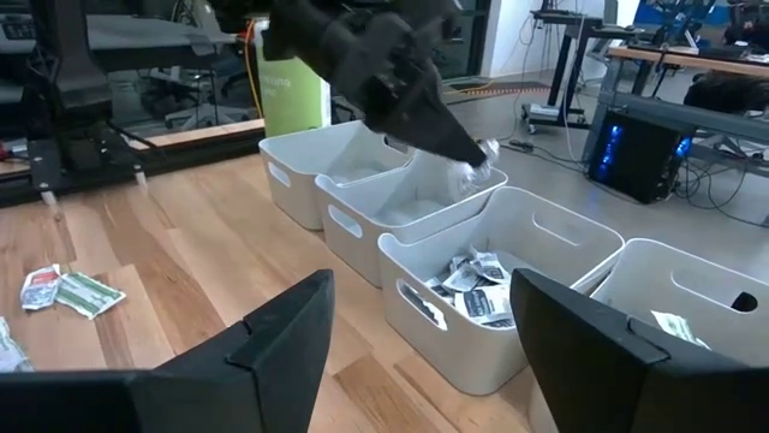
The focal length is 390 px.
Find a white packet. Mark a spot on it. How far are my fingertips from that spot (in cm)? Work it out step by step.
Where the fingertips would meet: at (431, 283), depth ≈ 10.9 cm
White packet: at (41, 282), depth ≈ 37.7 cm
Forward = object depth − fingertip depth = 37.7 − 10.9 = 26.8 cm
Right of the fingertips ≈ -35.4 cm
Down from the fingertips ≈ 4.5 cm
Straight-line distance = √(forward² + right² + down²) = √(26.8² + (-35.4)² + 4.5²) = 44.6 cm
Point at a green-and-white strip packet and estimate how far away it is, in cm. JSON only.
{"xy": [84, 294], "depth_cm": 36.5}
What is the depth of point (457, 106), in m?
4.225
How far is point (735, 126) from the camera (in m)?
2.101
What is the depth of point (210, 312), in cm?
35.8
